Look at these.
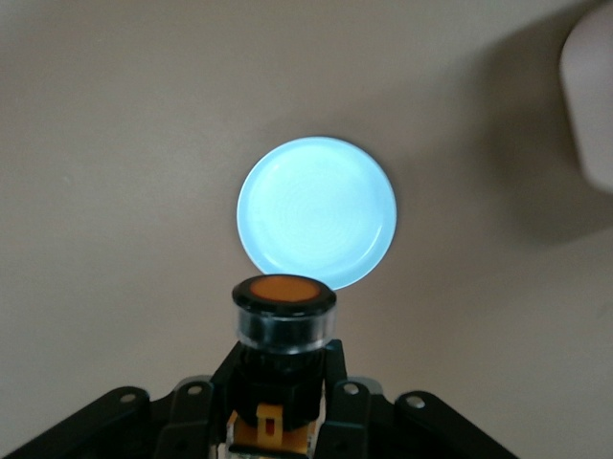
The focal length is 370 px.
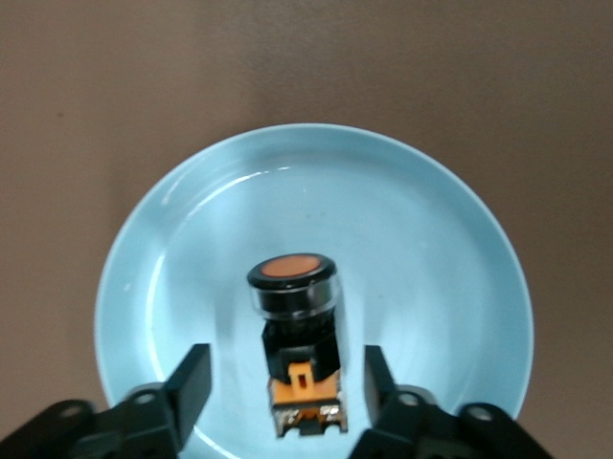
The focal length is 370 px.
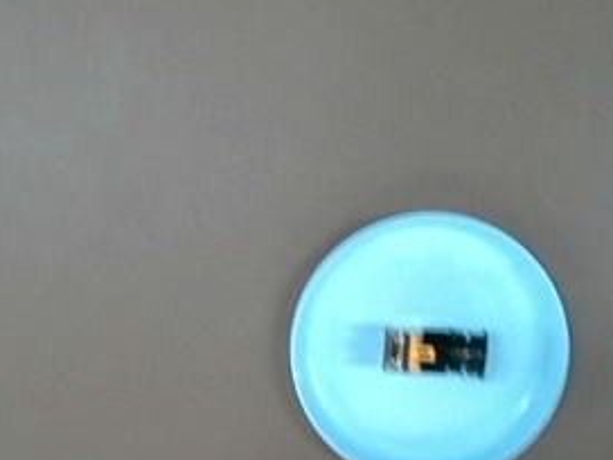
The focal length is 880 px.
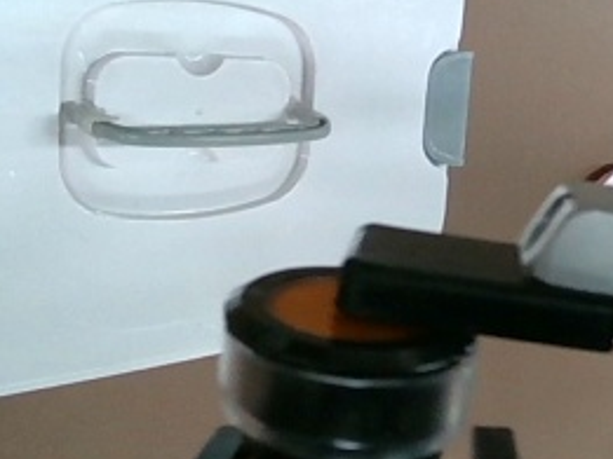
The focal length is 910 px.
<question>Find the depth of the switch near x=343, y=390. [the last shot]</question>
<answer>~115 millimeters</answer>
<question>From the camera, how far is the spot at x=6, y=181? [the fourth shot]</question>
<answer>~372 millimeters</answer>
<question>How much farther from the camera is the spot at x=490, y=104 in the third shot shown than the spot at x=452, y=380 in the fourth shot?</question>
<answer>498 millimeters</answer>
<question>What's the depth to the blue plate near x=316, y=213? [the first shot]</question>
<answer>~445 millimeters</answer>
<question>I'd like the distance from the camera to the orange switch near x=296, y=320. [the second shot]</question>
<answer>~136 millimeters</answer>
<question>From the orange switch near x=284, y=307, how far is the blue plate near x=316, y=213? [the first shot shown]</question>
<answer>~329 millimeters</answer>
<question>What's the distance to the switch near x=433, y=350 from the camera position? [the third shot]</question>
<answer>~580 millimeters</answer>
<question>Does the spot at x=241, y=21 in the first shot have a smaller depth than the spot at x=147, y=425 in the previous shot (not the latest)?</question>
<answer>yes</answer>
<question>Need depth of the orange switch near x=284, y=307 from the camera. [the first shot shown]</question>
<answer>~119 millimeters</answer>
